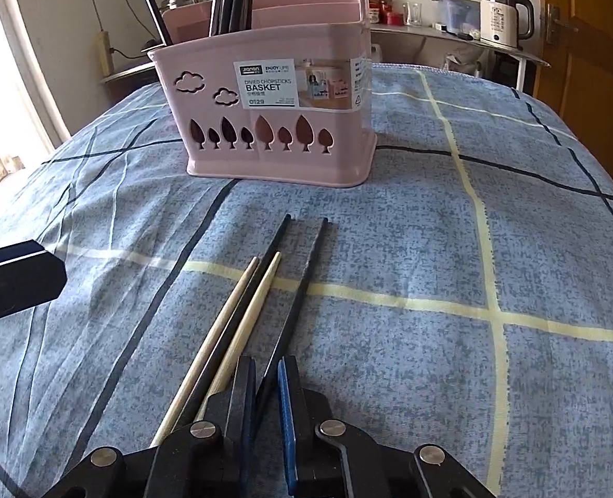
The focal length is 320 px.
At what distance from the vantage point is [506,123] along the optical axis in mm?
296

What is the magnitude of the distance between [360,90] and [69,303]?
219 millimetres

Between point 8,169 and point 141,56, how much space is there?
2.906 meters

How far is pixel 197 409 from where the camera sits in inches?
4.28

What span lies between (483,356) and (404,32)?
114.0cm

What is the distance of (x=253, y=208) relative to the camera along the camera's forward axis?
19.6 cm

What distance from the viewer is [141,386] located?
11.7 centimetres

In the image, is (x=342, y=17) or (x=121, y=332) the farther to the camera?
(x=342, y=17)

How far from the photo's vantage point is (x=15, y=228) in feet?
0.753

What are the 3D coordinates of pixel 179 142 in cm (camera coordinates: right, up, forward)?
(-12.0, 10.7, 28.4)

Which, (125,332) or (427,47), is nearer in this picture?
(125,332)

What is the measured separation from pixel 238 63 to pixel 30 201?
11.46 inches

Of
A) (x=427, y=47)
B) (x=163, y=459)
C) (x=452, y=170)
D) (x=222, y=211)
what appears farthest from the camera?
(x=427, y=47)

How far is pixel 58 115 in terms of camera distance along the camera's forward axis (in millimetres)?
954

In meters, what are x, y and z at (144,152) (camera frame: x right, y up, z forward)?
(-0.157, 0.101, 0.281)

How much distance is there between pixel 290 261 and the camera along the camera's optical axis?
16.4 cm

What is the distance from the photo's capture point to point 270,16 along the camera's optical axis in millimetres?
179

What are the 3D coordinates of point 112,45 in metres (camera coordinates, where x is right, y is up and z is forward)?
(-0.860, 1.017, 1.092)

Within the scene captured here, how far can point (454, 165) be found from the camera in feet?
0.734

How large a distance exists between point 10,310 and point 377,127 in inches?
11.50

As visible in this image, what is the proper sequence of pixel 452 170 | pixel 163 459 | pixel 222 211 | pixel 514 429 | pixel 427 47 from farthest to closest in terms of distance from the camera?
1. pixel 427 47
2. pixel 452 170
3. pixel 222 211
4. pixel 514 429
5. pixel 163 459

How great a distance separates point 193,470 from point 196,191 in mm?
193
